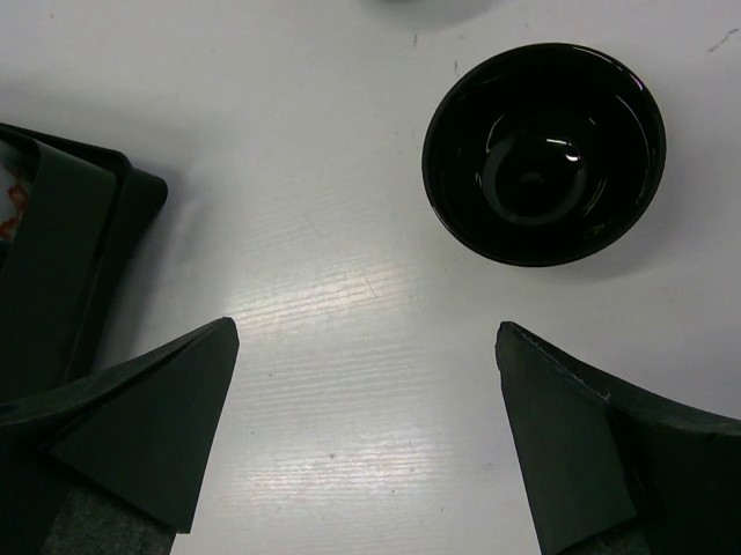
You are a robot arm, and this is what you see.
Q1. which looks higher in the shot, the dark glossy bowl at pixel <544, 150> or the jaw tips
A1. the dark glossy bowl at pixel <544, 150>

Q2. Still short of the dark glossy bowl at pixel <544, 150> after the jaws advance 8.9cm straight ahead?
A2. yes

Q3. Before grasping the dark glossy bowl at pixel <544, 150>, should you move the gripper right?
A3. yes

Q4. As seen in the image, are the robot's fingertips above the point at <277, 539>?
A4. yes

